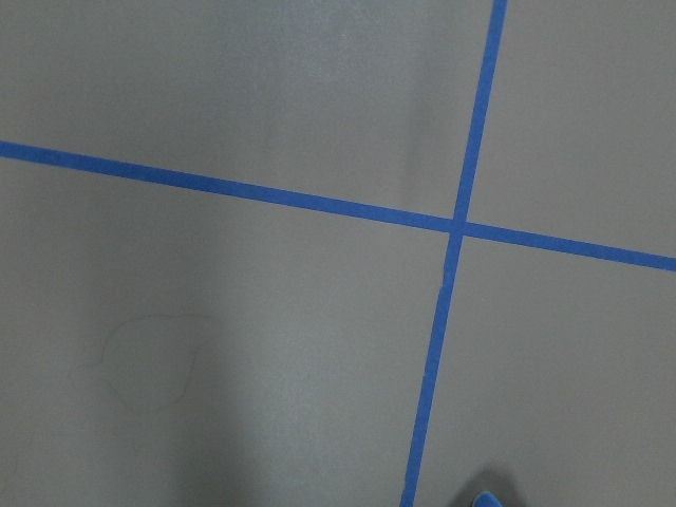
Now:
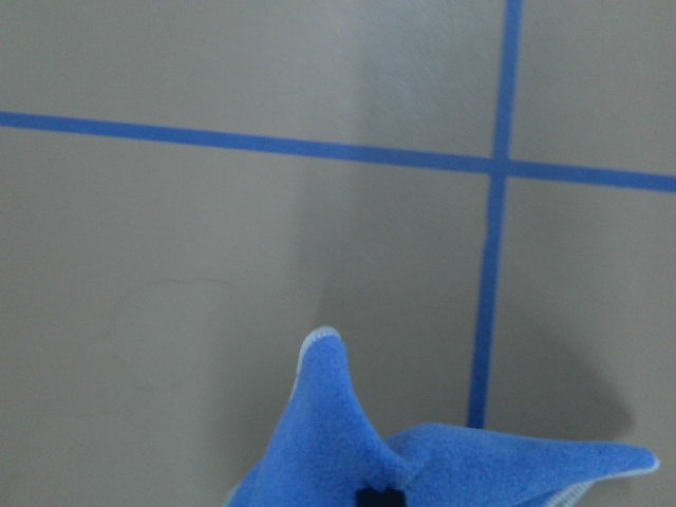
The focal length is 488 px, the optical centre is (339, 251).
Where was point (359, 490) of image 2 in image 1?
out of view
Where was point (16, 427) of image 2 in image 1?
[34, 451]
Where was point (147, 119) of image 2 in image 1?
[161, 170]
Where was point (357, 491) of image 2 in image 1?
out of view
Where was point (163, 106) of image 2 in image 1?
[177, 158]
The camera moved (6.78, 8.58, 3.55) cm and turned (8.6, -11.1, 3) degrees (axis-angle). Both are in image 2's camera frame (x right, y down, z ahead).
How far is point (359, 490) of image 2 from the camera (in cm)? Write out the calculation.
In image 1: out of view, so can't triangulate
Estimated depth ~ 16.3 cm
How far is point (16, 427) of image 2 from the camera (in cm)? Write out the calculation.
In image 1: (34, 451)
Lens distortion: small
Without the rotation = (34, 451) rotated by (-8.6, 11.1, -3) degrees = (148, 532)
Parallax in x = 148 - 16 = 132 px
Pixels from centre = 148 - 339 = -191 px
Depth = (focal length * move right - pixels from centre * move ahead) / parallax = (488 * 6.78 - (-191) * 3.55) / 132 = (3308.64 - (-678.05)) / 132 = 3986.69 / 132 = 30.2 cm
